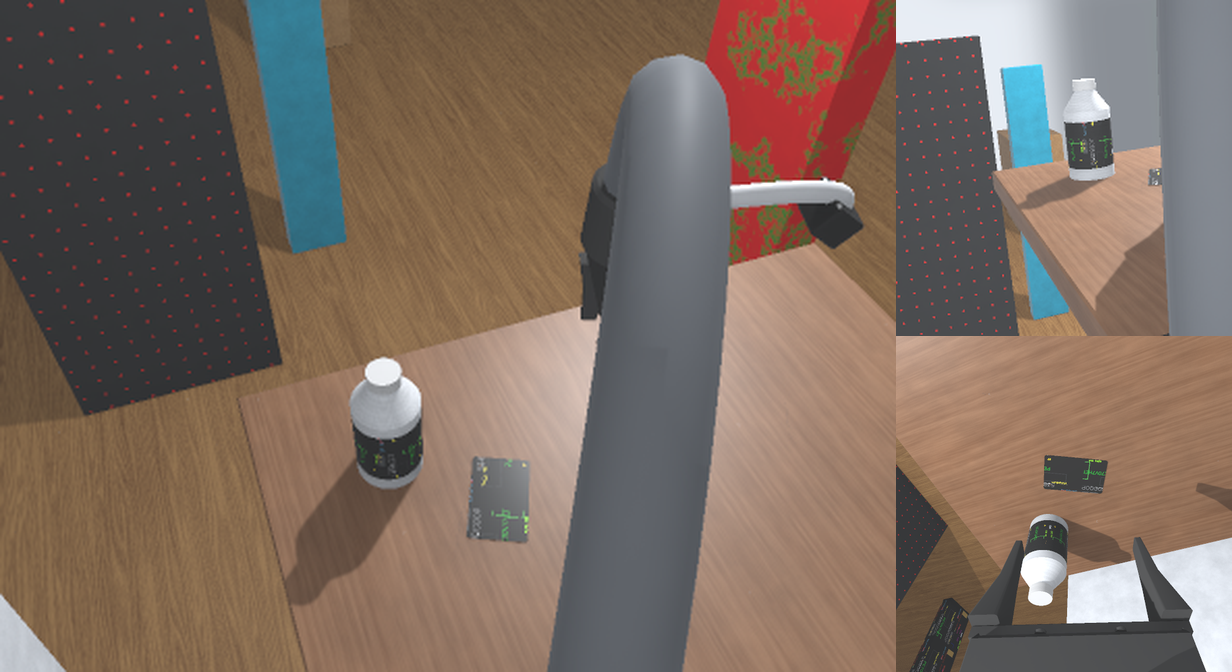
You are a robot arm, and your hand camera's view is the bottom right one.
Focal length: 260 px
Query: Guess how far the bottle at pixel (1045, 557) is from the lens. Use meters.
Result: 0.335 m
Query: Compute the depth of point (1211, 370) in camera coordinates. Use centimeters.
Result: 28.0 cm
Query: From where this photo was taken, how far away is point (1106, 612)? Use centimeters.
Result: 74.2 cm
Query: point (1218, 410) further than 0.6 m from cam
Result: no
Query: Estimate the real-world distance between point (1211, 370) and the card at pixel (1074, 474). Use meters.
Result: 0.202 m
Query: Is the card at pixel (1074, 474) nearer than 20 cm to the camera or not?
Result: no
